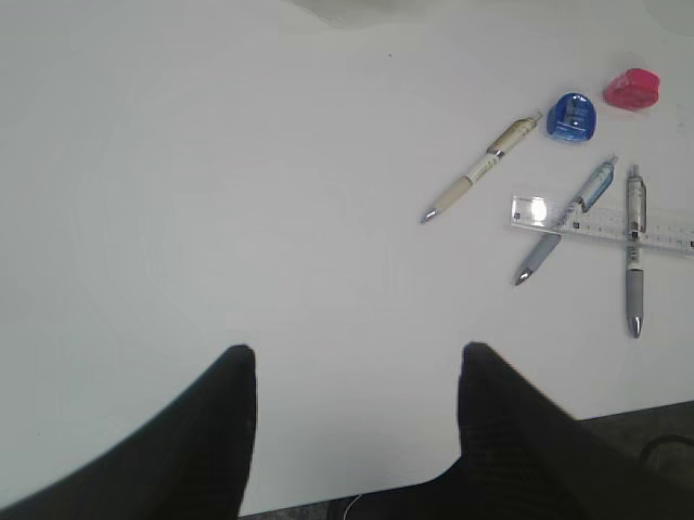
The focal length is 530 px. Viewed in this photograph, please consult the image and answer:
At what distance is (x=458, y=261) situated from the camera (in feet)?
1.446

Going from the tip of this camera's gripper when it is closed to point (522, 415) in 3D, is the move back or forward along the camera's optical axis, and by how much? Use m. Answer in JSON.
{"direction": "back", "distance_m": 0.034}

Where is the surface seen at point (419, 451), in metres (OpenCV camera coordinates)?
(0.054, 0.157, 0.404)

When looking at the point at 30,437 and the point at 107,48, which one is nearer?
the point at 30,437

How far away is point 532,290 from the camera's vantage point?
17.30 inches

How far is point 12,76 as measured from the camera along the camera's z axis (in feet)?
1.491

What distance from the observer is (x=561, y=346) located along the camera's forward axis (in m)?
0.430

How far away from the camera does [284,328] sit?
0.418 meters

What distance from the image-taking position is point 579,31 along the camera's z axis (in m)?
0.503

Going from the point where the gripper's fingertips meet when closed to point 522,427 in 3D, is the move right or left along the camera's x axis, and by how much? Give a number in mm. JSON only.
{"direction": "right", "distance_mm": 25}

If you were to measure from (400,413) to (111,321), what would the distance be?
232mm

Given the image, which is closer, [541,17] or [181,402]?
[181,402]

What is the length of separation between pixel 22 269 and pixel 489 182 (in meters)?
0.383

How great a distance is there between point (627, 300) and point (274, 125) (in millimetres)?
329

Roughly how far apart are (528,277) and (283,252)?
0.663ft

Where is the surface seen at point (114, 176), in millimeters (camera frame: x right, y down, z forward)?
(-191, -55, 439)

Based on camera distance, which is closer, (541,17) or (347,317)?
(347,317)

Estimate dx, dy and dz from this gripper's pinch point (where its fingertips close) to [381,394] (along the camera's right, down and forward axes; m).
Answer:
(0.023, 0.085, 0.290)

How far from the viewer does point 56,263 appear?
41.9cm

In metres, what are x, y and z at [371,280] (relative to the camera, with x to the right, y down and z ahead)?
(0.019, 0.030, 0.432)

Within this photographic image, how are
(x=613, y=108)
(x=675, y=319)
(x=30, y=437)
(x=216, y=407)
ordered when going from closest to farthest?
(x=216, y=407) → (x=30, y=437) → (x=675, y=319) → (x=613, y=108)

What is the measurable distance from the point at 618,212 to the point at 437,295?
0.573ft

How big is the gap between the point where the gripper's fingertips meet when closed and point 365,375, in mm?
302

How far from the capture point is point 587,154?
47.3 centimetres

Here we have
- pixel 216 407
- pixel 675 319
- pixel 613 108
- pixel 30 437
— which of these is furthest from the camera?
pixel 613 108

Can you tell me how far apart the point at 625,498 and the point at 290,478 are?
0.366 metres

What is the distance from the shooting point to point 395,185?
1.486ft
